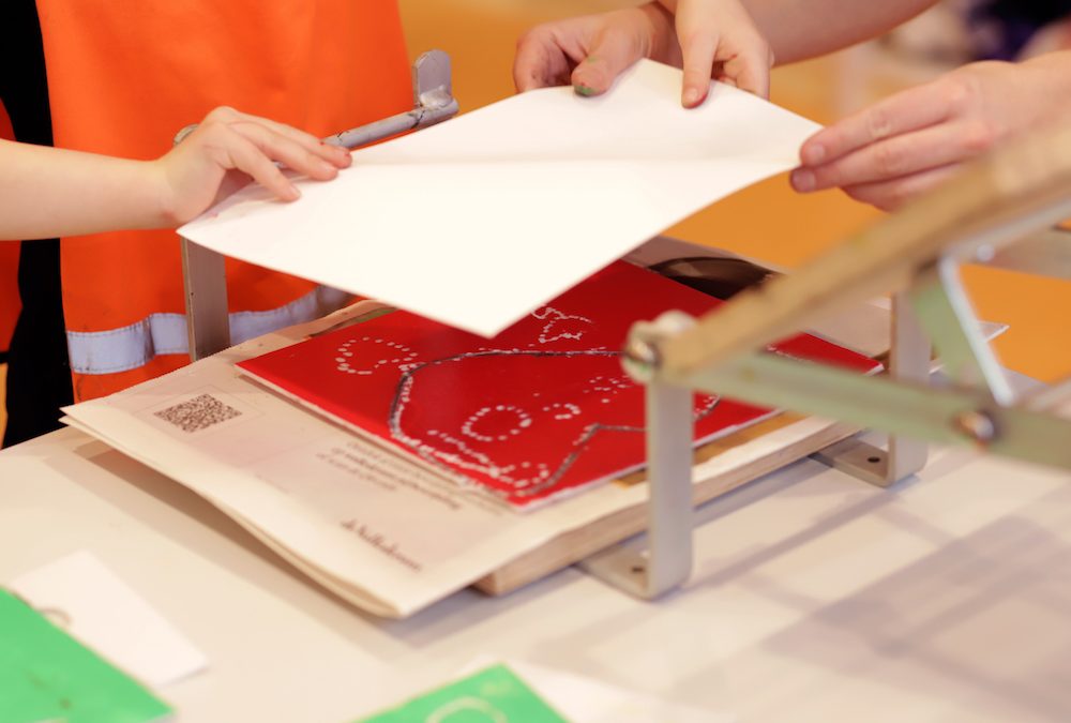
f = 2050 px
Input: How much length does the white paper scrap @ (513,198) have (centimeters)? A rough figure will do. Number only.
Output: 31
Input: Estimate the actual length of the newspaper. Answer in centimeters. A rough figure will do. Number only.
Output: 36
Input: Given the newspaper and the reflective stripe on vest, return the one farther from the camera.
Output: reflective stripe on vest
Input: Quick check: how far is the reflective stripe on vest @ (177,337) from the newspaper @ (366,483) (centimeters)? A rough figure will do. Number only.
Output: 38
